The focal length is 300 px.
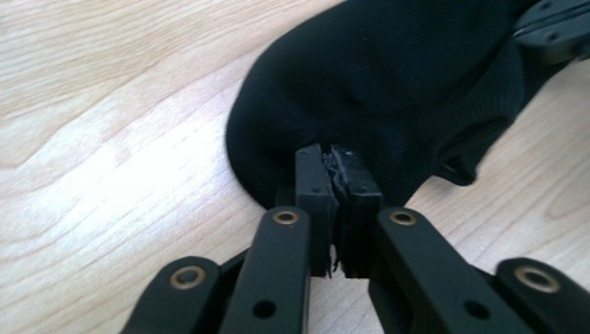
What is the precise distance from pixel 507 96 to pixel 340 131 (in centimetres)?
7.0

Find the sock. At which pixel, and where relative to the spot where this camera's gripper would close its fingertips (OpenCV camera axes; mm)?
(388, 77), offset (25, -41, -2)

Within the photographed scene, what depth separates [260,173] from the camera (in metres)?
0.10

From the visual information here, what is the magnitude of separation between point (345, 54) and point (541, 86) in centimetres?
9.8

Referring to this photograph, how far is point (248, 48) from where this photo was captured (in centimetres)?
12.1

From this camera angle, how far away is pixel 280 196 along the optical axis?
9.1cm

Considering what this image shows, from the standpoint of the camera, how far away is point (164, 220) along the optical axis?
105 mm

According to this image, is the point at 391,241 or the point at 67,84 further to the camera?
the point at 67,84

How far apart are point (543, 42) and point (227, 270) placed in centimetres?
13.1

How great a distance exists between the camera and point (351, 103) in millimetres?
106

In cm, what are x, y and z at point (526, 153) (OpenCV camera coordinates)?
(10.3, -0.6, 13.4)

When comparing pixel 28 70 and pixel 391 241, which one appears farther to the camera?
pixel 28 70

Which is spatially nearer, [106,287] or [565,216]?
[106,287]

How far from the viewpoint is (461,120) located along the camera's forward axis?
0.369ft

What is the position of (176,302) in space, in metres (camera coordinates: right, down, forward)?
(-0.021, 0.024, 0.053)

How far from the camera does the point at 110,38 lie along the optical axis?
11.3 cm

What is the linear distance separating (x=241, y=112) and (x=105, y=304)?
76 mm

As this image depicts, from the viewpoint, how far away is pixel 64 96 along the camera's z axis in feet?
0.35
